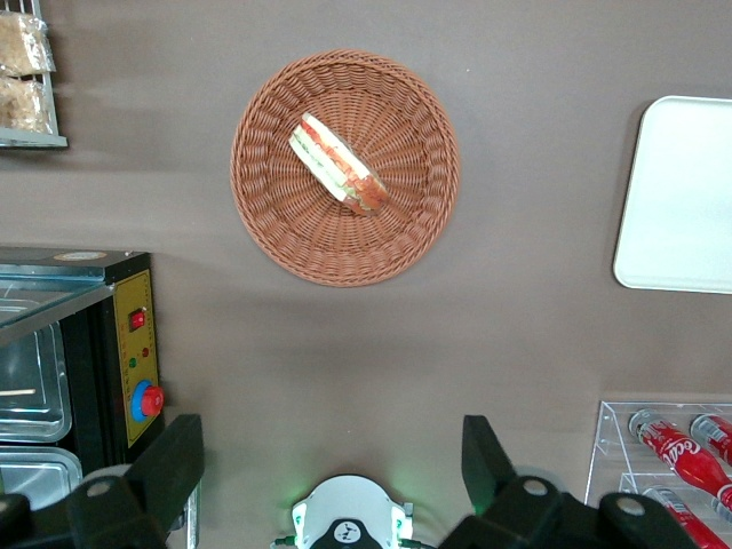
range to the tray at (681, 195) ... 62.1 cm
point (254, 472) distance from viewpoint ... 73.5 cm
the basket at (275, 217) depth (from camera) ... 61.5 cm
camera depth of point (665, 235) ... 63.5 cm
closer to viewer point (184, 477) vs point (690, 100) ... point (184, 477)
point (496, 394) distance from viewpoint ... 69.9 cm
